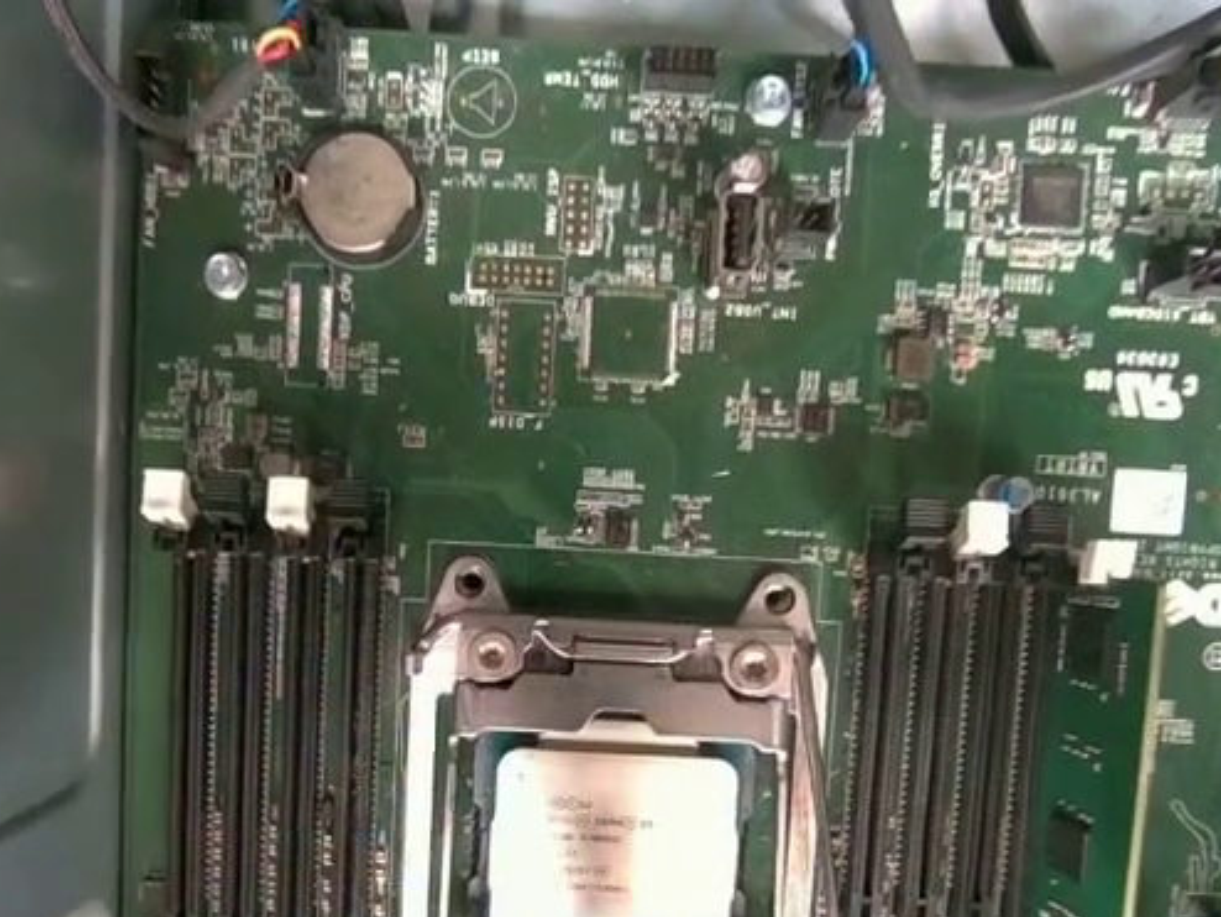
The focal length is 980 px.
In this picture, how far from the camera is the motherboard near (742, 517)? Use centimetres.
18.1 cm.
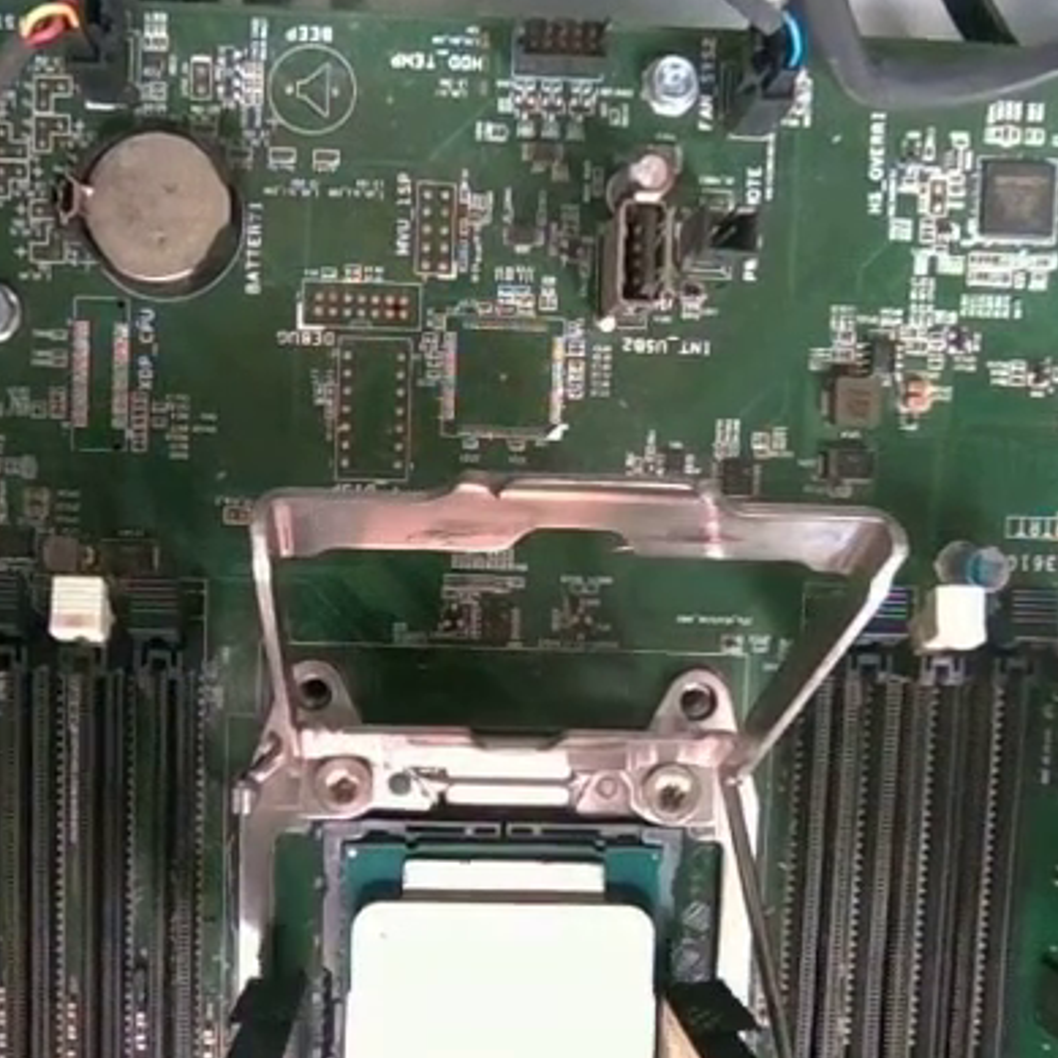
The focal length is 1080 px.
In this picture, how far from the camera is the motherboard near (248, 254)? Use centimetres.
15.5 cm.
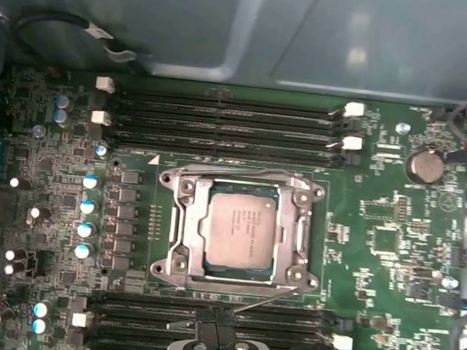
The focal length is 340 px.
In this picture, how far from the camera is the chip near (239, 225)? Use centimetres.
20.3 cm.
